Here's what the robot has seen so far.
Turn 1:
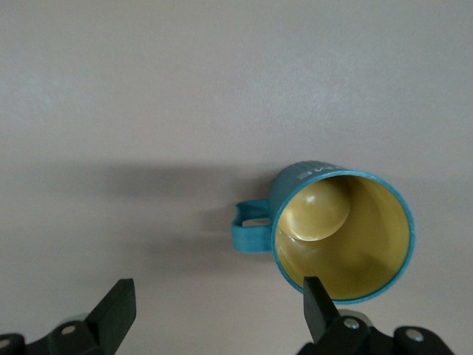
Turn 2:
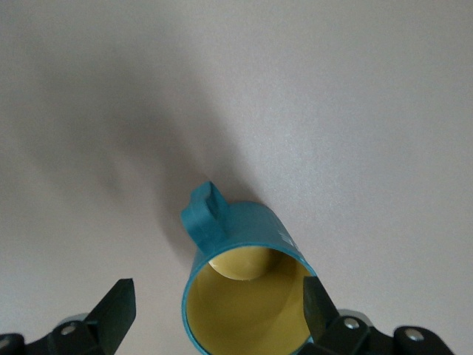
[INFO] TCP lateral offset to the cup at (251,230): right 0.019m
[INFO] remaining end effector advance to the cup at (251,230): 0.013m
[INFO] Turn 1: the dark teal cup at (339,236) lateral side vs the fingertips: right
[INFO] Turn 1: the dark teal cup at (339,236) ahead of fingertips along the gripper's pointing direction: 0.082m
